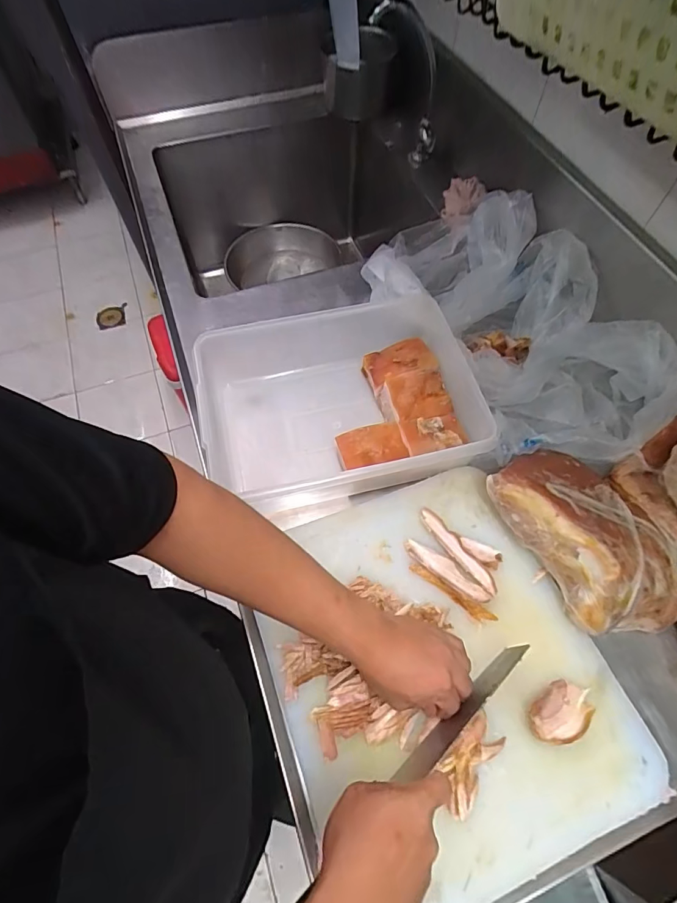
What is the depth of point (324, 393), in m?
0.57
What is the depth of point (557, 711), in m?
0.45
